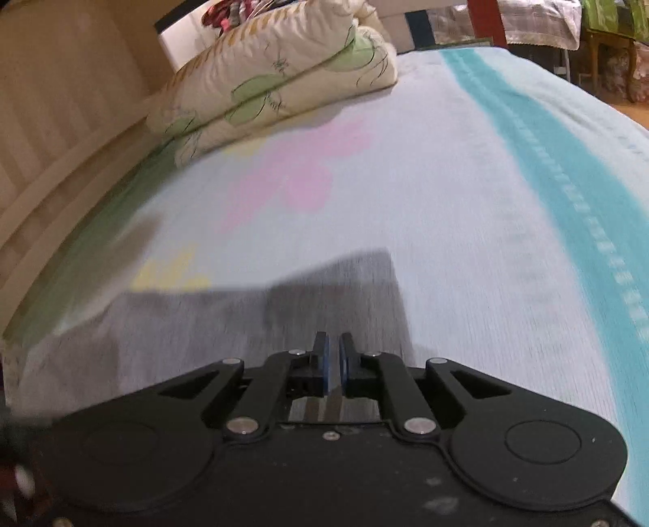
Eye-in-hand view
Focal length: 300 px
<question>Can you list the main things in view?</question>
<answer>Black gripper, bed, sheet, grey cloth, folded bedding</answer>
<question>Find the distance between the spot at pixel (359, 130) and the camera. No need to be exact.</question>
<answer>The spot at pixel (359, 130) sits about 18 inches away.</answer>
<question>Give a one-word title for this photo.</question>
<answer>Bed</answer>
<question>Camera distance of the bed sheet at pixel (447, 203)? No need to be exact.</question>
<answer>It's 11 inches away.</answer>
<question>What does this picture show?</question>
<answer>A black gripper points toward a bed with a light floral sheet, a grey cloth lying on it and folded bedding at the far end.</answer>
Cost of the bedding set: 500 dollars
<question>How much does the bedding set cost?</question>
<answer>The bedding set costs 500 dollars.</answer>
